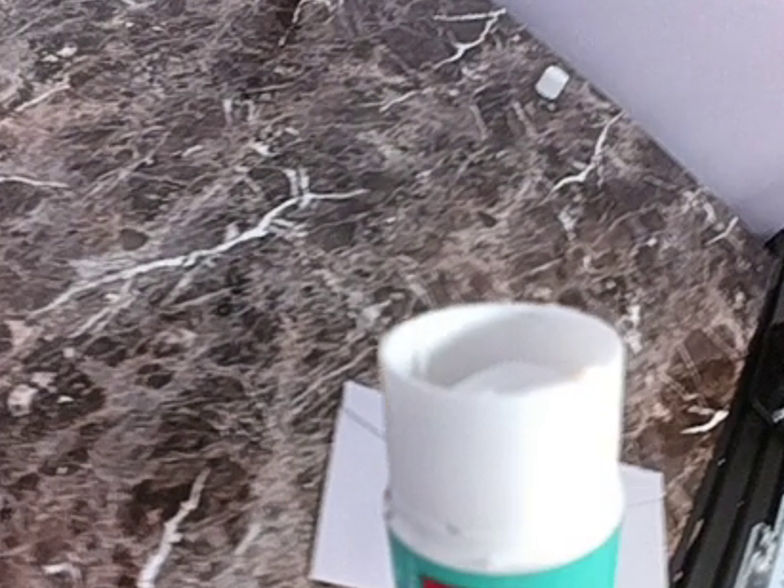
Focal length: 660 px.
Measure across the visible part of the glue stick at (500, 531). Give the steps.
Actual span ≈ 2.0 cm
Opposite edges: (390, 531), (617, 531)
Span in the image = 617 − 390 = 227 px
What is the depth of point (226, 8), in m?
0.462
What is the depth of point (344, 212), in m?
0.413
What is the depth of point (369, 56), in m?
0.515
